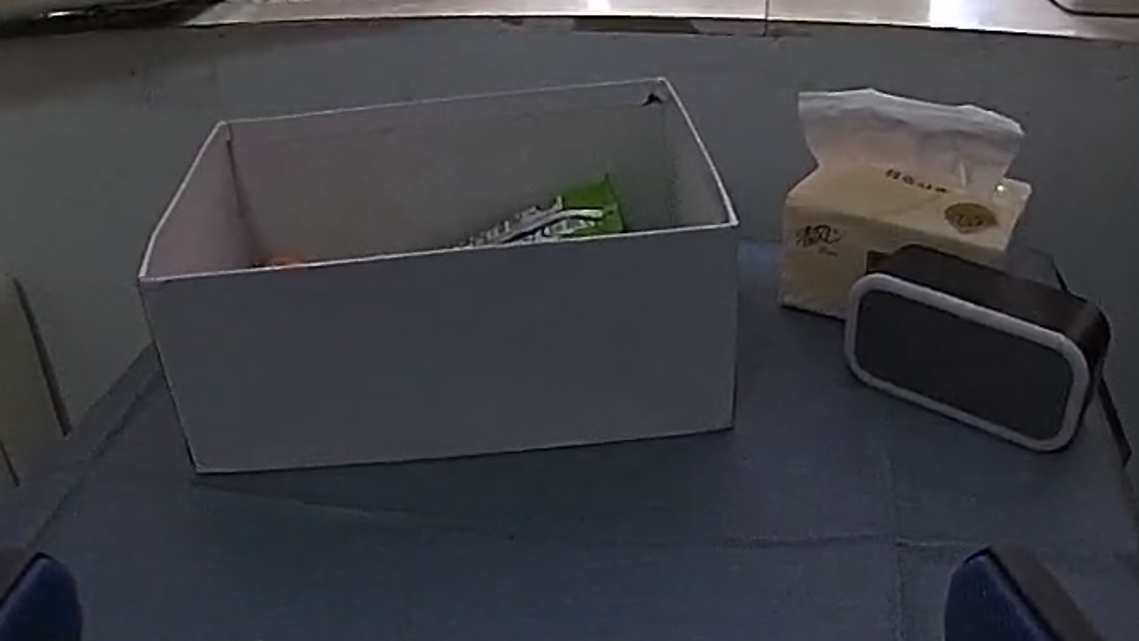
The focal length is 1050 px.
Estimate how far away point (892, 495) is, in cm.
47.1
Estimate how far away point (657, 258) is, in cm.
48.0
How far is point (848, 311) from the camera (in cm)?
53.9
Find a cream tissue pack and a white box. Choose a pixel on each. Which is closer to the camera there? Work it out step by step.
Cream tissue pack: pixel (906, 173), depth ≈ 57.5 cm
White box: pixel (403, 341), depth ≈ 49.3 cm
Depths: 49.3 < 57.5
Closer to the camera: white box
